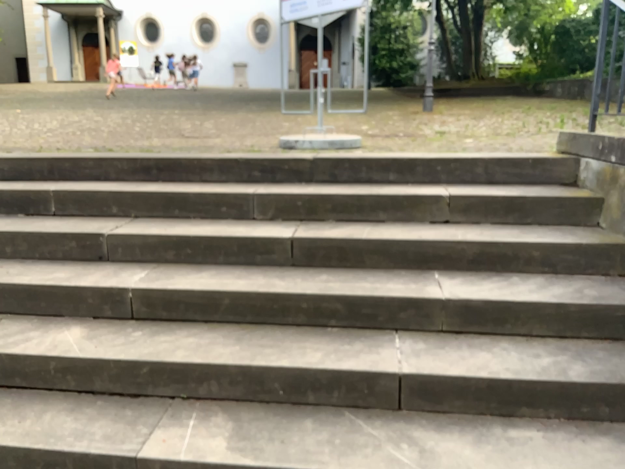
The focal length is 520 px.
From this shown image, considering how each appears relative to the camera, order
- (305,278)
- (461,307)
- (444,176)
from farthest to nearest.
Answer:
(444,176) > (305,278) > (461,307)

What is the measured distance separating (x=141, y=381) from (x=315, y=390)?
0.65 meters

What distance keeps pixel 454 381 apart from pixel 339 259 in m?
0.84

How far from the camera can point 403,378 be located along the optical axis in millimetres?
1830

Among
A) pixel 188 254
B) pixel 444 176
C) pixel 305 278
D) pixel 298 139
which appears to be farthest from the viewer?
pixel 298 139

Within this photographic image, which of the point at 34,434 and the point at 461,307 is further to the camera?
the point at 461,307

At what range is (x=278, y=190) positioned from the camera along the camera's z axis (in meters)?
2.77

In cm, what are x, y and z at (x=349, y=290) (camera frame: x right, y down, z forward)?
(17, 23, 217)

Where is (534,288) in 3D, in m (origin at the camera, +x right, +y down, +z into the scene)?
(0.94, 0.22, 2.17)

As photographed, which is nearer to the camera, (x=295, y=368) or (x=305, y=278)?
(x=295, y=368)

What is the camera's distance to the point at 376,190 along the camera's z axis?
8.81ft

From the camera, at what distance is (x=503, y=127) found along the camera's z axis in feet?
14.2

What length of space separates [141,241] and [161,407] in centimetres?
95

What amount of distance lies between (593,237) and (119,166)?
254 cm

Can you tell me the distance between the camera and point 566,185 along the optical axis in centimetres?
265

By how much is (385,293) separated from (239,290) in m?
0.61

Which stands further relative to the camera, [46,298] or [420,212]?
[420,212]

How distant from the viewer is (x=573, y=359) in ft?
6.08

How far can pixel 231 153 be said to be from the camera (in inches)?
121

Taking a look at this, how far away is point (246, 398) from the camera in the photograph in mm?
1886

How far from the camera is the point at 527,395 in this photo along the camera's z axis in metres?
1.77

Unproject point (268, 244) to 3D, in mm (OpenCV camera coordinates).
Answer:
(-185, 46, 2502)

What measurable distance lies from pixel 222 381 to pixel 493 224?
1.43m
